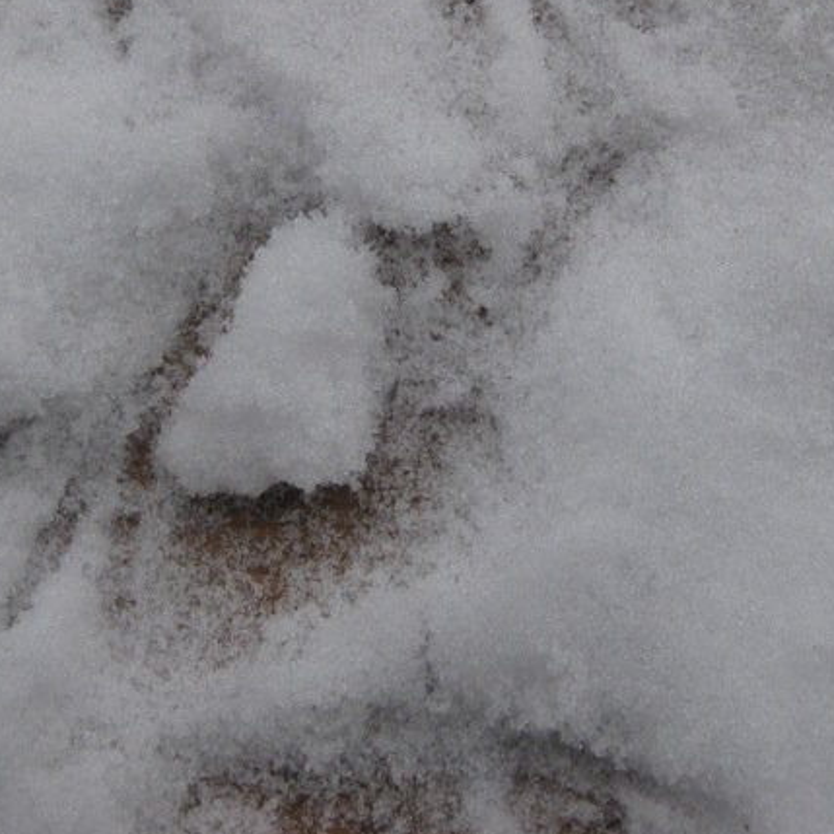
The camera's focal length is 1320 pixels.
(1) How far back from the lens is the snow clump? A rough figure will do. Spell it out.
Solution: Thirteen centimetres
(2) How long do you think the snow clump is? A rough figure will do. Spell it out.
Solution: Three centimetres
